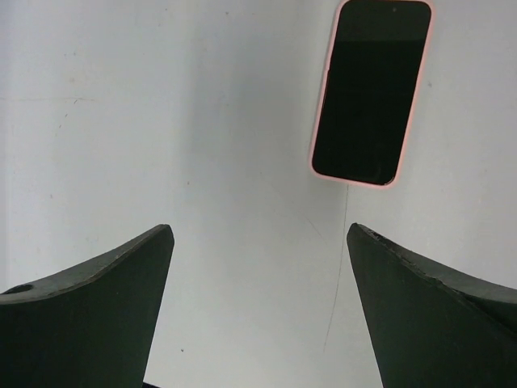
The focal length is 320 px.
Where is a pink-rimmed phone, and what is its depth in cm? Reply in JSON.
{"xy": [380, 38], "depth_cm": 26.3}
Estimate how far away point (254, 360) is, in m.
0.322
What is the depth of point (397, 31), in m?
0.259
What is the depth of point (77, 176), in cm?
36.6
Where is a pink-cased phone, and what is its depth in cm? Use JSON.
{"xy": [334, 179], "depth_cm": 28.1}
